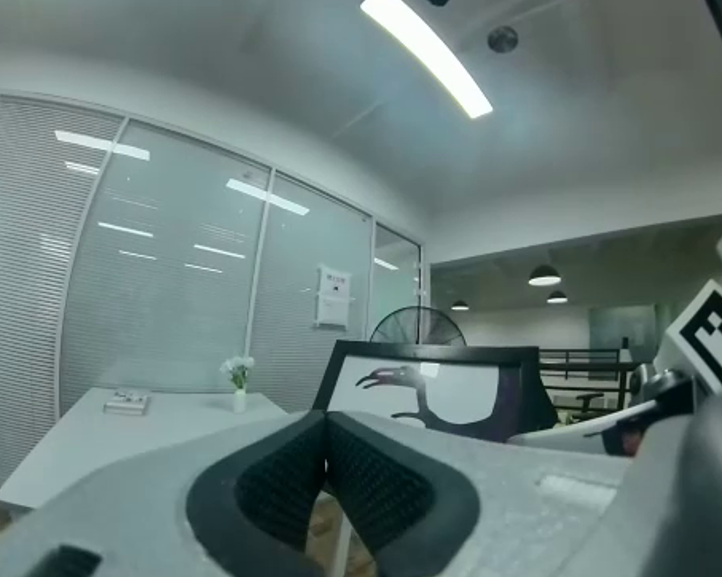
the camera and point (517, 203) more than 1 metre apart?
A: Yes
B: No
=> A
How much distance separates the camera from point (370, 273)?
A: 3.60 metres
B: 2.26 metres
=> B
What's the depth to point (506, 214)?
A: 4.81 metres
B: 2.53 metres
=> B
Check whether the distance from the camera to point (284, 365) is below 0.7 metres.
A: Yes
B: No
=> B
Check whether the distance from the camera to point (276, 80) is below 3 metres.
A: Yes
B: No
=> A
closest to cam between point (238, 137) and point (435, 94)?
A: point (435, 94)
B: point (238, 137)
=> B
